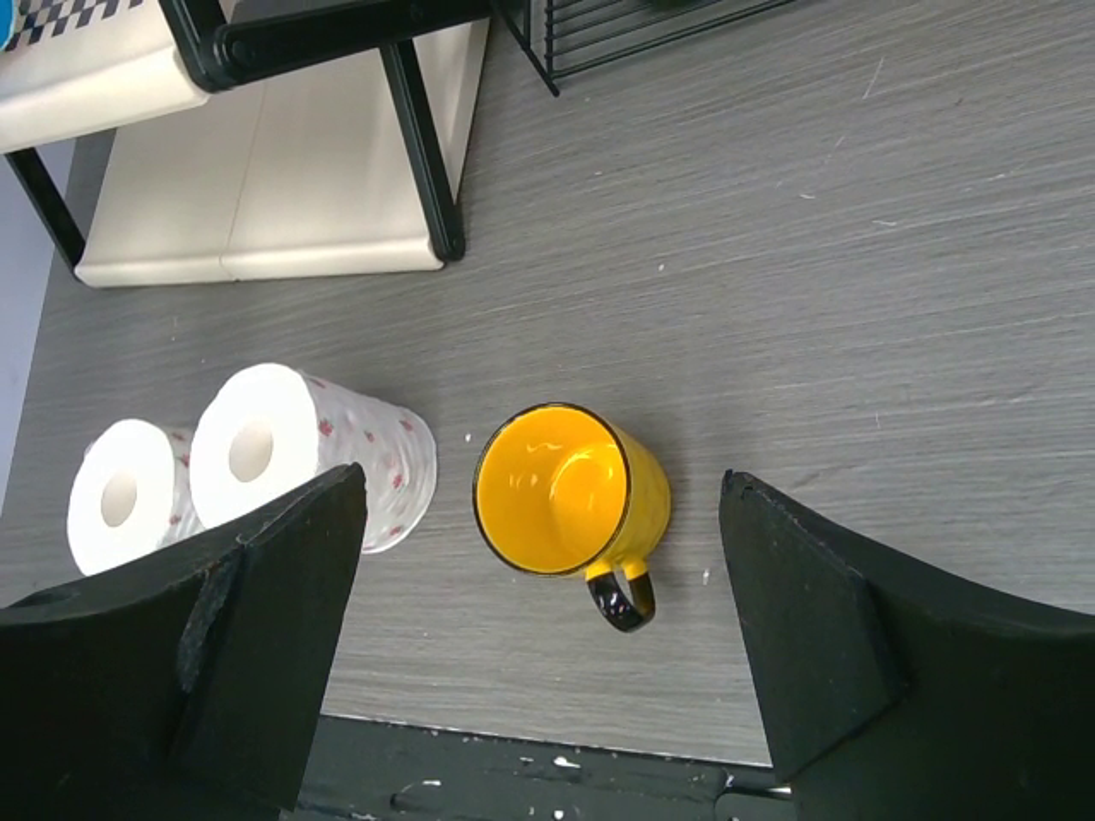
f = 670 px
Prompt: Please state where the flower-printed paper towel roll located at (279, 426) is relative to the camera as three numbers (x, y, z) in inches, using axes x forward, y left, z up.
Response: [15.1, 6.1, -0.4]

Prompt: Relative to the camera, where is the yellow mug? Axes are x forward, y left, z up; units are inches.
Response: [16.1, -0.5, -2.1]

